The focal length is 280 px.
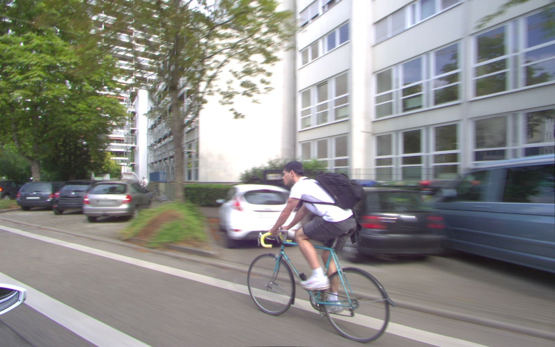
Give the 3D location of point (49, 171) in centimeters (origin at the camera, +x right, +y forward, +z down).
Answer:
(-1951, 2422, -63)

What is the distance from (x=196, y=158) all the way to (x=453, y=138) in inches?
647

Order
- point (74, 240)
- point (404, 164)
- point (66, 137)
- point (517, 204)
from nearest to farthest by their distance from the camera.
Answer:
point (517, 204), point (74, 240), point (404, 164), point (66, 137)

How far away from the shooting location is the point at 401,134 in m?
16.1

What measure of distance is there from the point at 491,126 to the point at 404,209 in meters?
12.8

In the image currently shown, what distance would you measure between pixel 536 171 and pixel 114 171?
52.2 meters

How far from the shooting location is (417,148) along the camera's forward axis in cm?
2035

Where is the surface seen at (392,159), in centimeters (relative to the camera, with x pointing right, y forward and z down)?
(691, 1718, -111)

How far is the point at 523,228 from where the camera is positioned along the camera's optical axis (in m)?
4.44

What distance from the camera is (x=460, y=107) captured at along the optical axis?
13.4 metres

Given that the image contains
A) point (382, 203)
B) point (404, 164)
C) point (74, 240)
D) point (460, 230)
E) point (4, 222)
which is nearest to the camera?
point (382, 203)

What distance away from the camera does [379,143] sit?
17.9 m

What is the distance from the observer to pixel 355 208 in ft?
8.73

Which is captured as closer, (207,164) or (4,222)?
(4,222)

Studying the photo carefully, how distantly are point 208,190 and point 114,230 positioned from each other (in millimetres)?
7293

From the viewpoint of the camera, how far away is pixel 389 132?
16.7m

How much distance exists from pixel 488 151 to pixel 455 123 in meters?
1.97

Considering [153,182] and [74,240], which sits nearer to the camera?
[74,240]

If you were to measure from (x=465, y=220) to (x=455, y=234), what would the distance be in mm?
367

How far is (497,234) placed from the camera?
4.86m

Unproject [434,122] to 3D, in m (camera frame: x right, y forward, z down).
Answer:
(7.96, 14.43, -2.74)

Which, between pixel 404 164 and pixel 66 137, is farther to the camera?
pixel 66 137

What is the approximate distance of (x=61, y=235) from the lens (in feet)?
26.3
